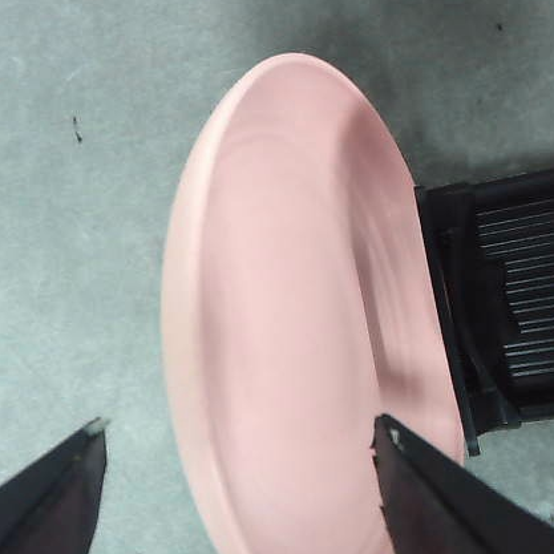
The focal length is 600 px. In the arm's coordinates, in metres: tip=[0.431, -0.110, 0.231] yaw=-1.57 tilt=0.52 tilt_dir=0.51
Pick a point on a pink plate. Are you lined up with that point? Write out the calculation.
Pink plate: at (291, 331)
Where the gripper would land: (321, 396)
Error right in the picture ≈ -0.009 m
Error up in the picture ≈ 0.024 m
Picture right, in the arm's axes = (cos(yaw), sin(yaw)) = (cos(-1.57), sin(-1.57)) = (0.001, -1.000)
Picture up, in the arm's axes = (-sin(yaw), cos(yaw)) = (1.000, 0.001)
Move = error right * picture right + error up * picture up = -0.009 * (0.001, -1.000) + 0.024 * (1.000, 0.001) = (0.024, 0.009) m
Goal = tip + move = (0.431, -0.110) + (0.024, 0.009) = (0.455, -0.101) m
Distance to move = sqrt(0.024^2 + 0.009^2) = 0.026 m
Lined up (within 0.02 m)? 0.026 >= 0.02, so no
